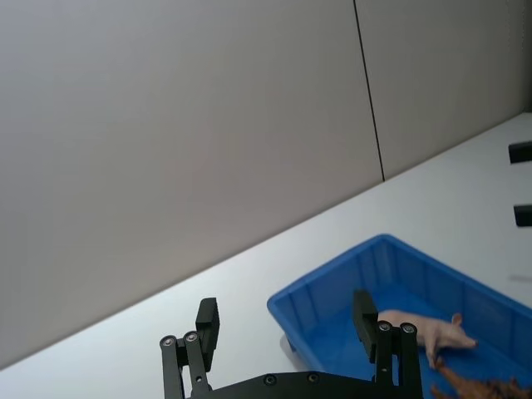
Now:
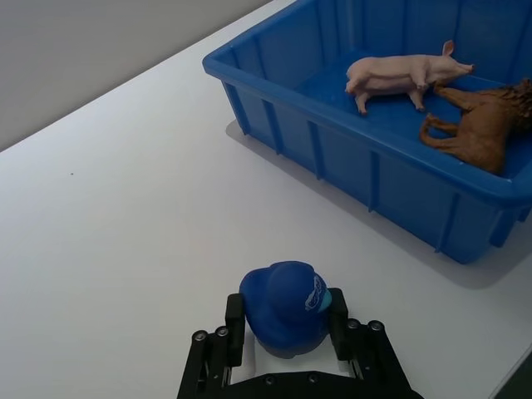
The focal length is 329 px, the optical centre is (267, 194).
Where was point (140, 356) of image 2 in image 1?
out of view
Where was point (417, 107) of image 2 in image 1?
[430, 366]
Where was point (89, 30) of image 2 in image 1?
[198, 231]
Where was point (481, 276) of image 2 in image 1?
out of view
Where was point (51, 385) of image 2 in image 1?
out of view
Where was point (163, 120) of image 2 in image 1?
[236, 317]
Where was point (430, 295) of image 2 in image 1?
out of view
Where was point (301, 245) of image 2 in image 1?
out of view
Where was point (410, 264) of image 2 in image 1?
out of view
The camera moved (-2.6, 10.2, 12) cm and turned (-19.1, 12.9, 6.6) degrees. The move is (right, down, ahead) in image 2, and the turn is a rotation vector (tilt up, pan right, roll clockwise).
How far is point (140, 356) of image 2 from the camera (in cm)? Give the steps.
In image 1: out of view, so can't triangulate
Depth by eye ~ 18.7 cm
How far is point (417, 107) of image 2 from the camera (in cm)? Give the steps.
In image 1: (430, 366)
Lens distortion: small
Corrected for the turn = (430, 366) rotated by (19.1, -12.9, -6.6) degrees = (344, 223)
Disparity in y = 223 - 107 = 116 px
Pixels from centre = 223 - 194 = 29 px
Depth = (focal length * move down - pixels from centre * move ahead) / disparity = (329 * 10.2 - 29 * 12) / 116 = (3355.8 - 348) / 116 = 3007.8 / 116 = 25.9 cm
